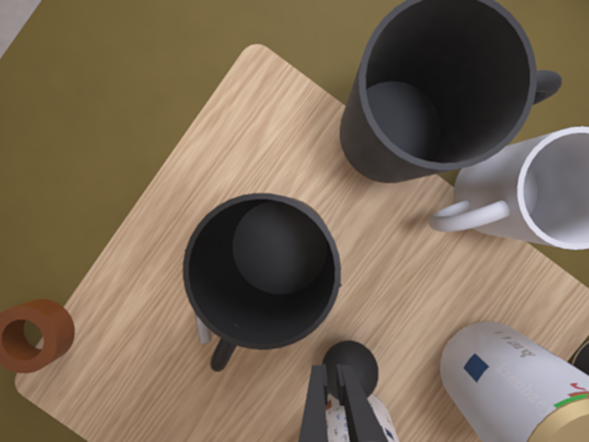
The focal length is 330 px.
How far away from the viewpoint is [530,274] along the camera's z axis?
0.826 ft

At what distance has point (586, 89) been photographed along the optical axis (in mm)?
242

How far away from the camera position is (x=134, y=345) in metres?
0.273

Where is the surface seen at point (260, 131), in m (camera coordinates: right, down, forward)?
(-0.026, -0.070, 0.258)

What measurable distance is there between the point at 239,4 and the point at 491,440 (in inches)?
13.24

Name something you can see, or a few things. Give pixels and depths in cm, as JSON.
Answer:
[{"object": "ball", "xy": [358, 363], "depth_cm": 22.6}, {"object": "mug", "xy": [260, 273], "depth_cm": 26.0}, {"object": "can", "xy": [533, 392], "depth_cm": 16.7}]

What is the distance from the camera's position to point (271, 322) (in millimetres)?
198

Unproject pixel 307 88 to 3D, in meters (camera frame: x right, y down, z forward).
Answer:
(0.011, -0.102, 0.254)

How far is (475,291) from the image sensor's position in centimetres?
25.5

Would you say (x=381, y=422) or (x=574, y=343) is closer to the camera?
(x=381, y=422)

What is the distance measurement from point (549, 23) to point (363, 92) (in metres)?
0.210

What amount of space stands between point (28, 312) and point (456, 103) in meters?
0.343

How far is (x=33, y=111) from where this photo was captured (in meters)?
0.267

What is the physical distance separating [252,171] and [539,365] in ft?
0.743

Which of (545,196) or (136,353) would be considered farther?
(136,353)

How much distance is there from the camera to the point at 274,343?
168 millimetres

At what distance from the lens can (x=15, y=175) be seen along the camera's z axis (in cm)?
27.1

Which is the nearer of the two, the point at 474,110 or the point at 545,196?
the point at 474,110
